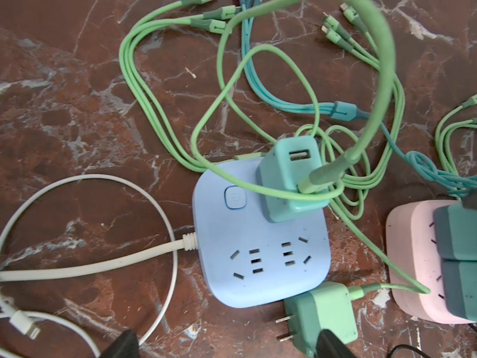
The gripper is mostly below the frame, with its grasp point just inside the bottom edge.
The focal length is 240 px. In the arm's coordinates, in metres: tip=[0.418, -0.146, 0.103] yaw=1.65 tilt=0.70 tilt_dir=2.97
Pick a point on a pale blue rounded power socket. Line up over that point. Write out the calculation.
Pale blue rounded power socket: at (265, 260)
Where the gripper would land: (201, 305)
Error right in the image ≈ 0.042 m
Error up in the image ≈ 0.032 m
Image right, in the arm's axes = (cos(yaw), sin(yaw)) = (cos(1.65), sin(1.65)) = (-0.079, 0.997)
Image up, in the arm's axes = (-sin(yaw), cos(yaw)) = (-0.997, -0.079)
Move = error right · image right + error up · image up = 0.042 · (-0.079, 0.997) + 0.032 · (-0.997, -0.079) = (-0.035, 0.039) m
Target = tip + move = (0.418, -0.146) + (-0.035, 0.039) = (0.383, -0.107) m
Length of the move = √((-0.035)² + 0.039²) = 0.052 m
Already lined up (within 0.02 m)? 0.052 ≥ 0.02, so no
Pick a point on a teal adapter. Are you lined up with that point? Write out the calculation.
Teal adapter: at (291, 160)
Where the gripper would land: (201, 305)
Error right in the image ≈ 0.041 m
Error up in the image ≈ 0.083 m
Image right, in the arm's axes = (cos(yaw), sin(yaw)) = (cos(1.65), sin(1.65)) = (-0.079, 0.997)
Image up, in the arm's axes = (-sin(yaw), cos(yaw)) = (-0.997, -0.079)
Move = error right · image right + error up · image up = 0.041 · (-0.079, 0.997) + 0.083 · (-0.997, -0.079) = (-0.086, 0.034) m
Target = tip + move = (0.418, -0.146) + (-0.086, 0.034) = (0.332, -0.112) m
Length of the move = √((-0.086)² + 0.034²) = 0.092 m
Lined up (within 0.02 m)? 0.092 ≥ 0.02, so no
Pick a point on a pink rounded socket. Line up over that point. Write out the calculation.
Pink rounded socket: at (412, 253)
Where the gripper would land: (201, 305)
Error right in the image ≈ 0.173 m
Error up in the image ≈ 0.037 m
Image right, in the arm's axes = (cos(yaw), sin(yaw)) = (cos(1.65), sin(1.65)) = (-0.079, 0.997)
Image up, in the arm's axes = (-sin(yaw), cos(yaw)) = (-0.997, -0.079)
Move = error right · image right + error up · image up = 0.173 · (-0.079, 0.997) + 0.037 · (-0.997, -0.079) = (-0.051, 0.170) m
Target = tip + move = (0.418, -0.146) + (-0.051, 0.170) = (0.367, 0.024) m
Length of the move = √((-0.051)² + 0.170²) = 0.177 m
Already lined up (within 0.02 m)? 0.177 ≥ 0.02, so no
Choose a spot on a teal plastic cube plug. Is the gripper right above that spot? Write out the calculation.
Teal plastic cube plug: at (319, 309)
Where the gripper would land: (201, 305)
Error right in the image ≈ 0.084 m
Error up in the image ≈ -0.001 m
Image right, in the arm's axes = (cos(yaw), sin(yaw)) = (cos(1.65), sin(1.65)) = (-0.079, 0.997)
Image up, in the arm's axes = (-sin(yaw), cos(yaw)) = (-0.997, -0.079)
Move = error right · image right + error up · image up = 0.084 · (-0.079, 0.997) + (-0.001) · (-0.997, -0.079) = (-0.006, 0.084) m
Target = tip + move = (0.418, -0.146) + (-0.006, 0.084) = (0.412, -0.062) m
Length of the move = √((-0.006)² + 0.084²) = 0.084 m
Lined up (within 0.02 m)? 0.084 ≥ 0.02, so no
